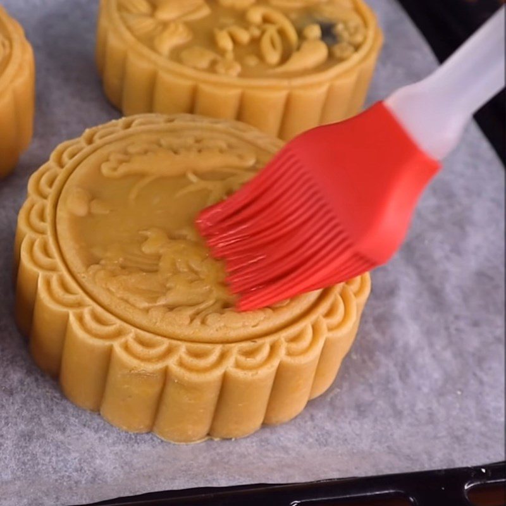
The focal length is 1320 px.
How much is the width of the red silicone brush head?
3.1 cm.

how far away is the red silicone brush head at x=320, y=209 from the golden brown mooncake at x=164, y=286
4.2 cm.

How wide should I open the fingers to get around the golden brown mooncake at x=164, y=286?
8.0 cm.

Estimate how far from the lens the red silicone brush head is.
28.0 cm.

